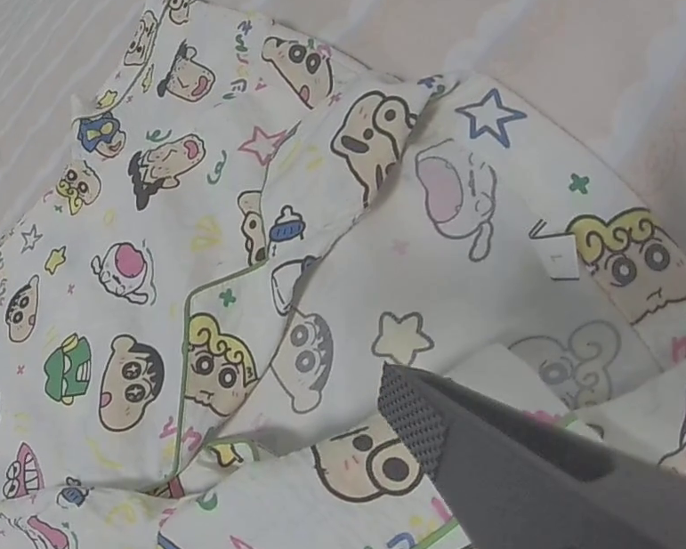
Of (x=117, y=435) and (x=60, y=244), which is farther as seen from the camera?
(x=60, y=244)

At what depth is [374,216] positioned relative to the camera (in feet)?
0.69

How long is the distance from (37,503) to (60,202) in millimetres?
221

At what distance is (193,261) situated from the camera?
0.24 m

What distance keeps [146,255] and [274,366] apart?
0.352 ft

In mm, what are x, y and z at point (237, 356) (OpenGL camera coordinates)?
(-48, -40, -221)

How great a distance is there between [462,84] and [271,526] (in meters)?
0.19

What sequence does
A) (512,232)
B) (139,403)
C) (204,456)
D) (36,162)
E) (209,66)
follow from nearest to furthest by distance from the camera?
(512,232) → (204,456) → (139,403) → (209,66) → (36,162)

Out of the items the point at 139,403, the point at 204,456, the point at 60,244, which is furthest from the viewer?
the point at 60,244

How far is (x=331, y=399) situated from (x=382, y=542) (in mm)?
61

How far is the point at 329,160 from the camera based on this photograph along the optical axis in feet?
0.68

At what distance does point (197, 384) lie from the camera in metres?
0.22

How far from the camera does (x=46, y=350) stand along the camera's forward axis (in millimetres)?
275

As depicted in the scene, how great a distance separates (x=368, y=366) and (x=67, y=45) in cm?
46.0

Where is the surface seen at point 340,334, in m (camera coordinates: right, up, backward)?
(-0.001, -0.025, -0.203)

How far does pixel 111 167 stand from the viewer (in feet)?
0.96

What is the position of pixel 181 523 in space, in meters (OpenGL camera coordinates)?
(-0.060, -0.112, -0.190)

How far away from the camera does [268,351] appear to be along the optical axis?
219 mm

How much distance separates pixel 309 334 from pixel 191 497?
3.40 inches

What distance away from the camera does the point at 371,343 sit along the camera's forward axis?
19.9 cm

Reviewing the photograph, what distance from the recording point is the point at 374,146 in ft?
0.65

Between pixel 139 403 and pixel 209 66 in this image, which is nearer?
pixel 139 403

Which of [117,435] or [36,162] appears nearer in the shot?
[117,435]
